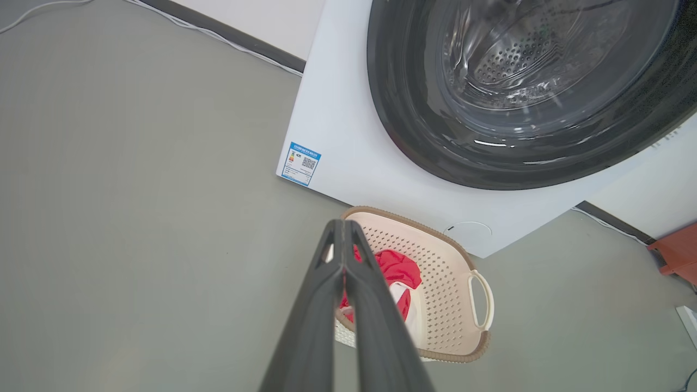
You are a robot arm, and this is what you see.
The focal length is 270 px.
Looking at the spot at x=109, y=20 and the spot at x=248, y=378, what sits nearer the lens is the spot at x=248, y=378.
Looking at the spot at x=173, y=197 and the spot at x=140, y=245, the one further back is the spot at x=173, y=197.
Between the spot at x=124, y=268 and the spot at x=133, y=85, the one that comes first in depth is the spot at x=124, y=268.
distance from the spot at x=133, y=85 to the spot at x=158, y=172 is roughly thirty-two centimetres
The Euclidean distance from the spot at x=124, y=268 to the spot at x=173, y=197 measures sixteen centimetres.
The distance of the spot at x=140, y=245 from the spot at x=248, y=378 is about twenty-nine centimetres.
